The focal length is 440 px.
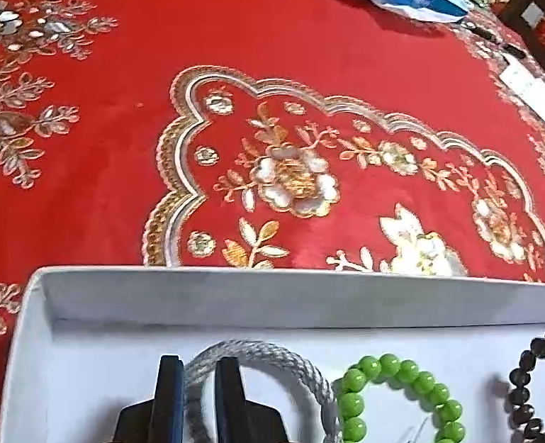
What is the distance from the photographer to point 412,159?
267mm

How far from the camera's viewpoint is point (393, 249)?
21.3 cm

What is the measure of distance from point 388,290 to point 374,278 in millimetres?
11

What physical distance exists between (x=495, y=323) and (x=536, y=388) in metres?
0.047

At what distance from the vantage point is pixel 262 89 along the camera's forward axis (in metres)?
0.257

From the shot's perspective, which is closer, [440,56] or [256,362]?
[256,362]

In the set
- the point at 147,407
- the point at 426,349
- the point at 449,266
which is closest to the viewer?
the point at 147,407

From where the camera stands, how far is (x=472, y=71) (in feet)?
1.375

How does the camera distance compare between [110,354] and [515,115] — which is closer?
[110,354]

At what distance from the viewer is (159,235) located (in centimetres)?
17.3

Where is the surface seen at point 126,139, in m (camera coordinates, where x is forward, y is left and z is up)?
(0.198, 0.068, 0.040)

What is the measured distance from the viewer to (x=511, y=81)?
18.18 inches

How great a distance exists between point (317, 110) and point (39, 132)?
0.159m

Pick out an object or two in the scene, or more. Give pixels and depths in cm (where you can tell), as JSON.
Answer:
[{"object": "silver rope bangle", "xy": [318, 382]}, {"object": "green bead bracelet", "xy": [400, 421]}, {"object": "white tray", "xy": [86, 301], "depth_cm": 12.7}]

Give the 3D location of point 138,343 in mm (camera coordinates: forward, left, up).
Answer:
(140, 45, -42)

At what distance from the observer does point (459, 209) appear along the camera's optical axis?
0.837ft

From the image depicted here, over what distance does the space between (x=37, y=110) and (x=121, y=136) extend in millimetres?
48

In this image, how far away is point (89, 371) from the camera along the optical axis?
0.425 feet
